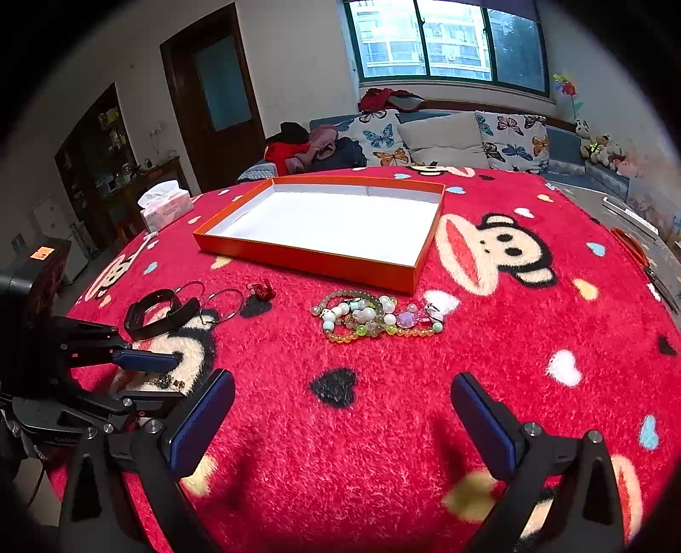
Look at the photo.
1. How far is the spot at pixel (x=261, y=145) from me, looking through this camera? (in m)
The spot at pixel (x=261, y=145) sits about 1.91 meters away.
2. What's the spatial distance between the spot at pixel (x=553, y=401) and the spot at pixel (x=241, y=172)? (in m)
Roughly 2.82 meters.
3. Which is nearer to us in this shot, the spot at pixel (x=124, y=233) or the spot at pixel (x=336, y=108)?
The spot at pixel (x=336, y=108) is nearer.
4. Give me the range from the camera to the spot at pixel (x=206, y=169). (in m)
About 2.22 meters.
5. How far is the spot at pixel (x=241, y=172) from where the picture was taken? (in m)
Somewhere near 2.33 meters.
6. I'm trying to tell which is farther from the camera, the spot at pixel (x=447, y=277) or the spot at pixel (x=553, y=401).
The spot at pixel (x=447, y=277) is farther.
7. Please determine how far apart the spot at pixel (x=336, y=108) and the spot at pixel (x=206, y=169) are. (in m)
Best guess: 1.46 meters.
